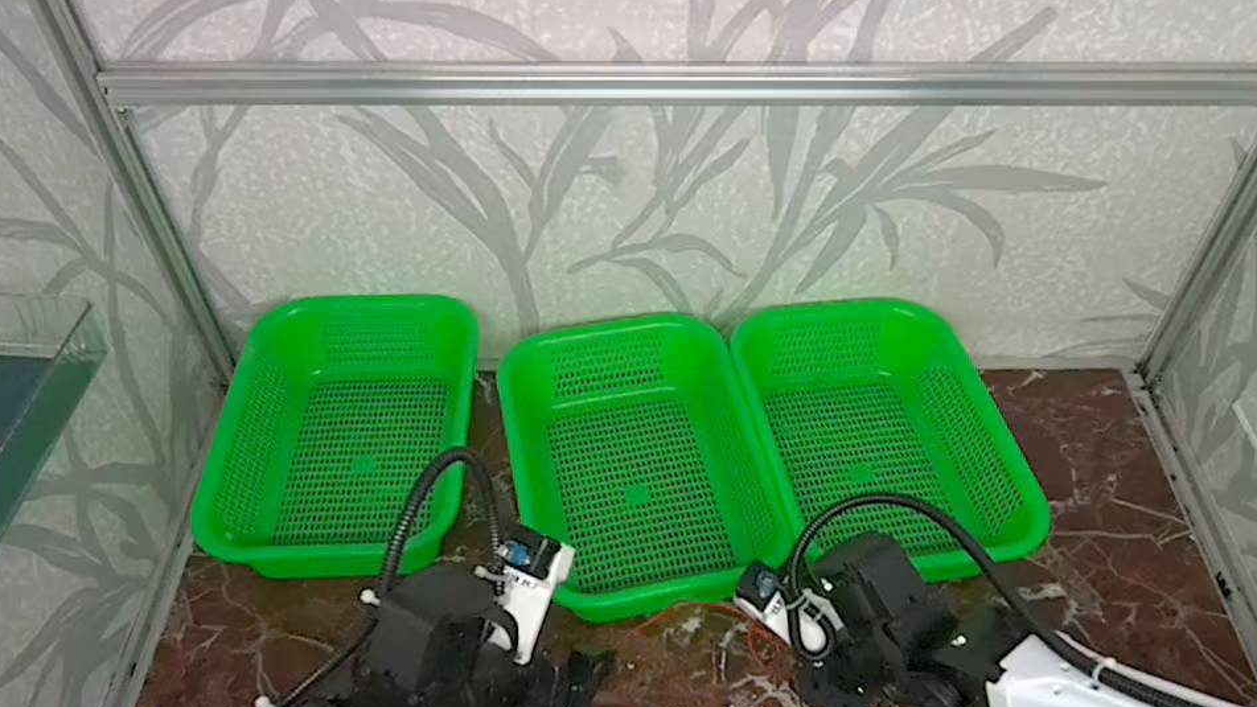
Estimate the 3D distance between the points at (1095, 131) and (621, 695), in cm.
77.5
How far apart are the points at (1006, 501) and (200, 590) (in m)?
0.859
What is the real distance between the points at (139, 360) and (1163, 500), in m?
1.173
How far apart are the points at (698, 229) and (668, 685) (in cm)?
51.8
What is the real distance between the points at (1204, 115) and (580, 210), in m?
0.670
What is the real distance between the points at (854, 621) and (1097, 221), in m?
0.703
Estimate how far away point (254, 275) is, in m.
1.167
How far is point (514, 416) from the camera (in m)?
1.067
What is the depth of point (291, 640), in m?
0.999
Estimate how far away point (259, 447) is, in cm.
111.2
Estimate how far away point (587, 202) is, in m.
1.104
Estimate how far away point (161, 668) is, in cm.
97.9
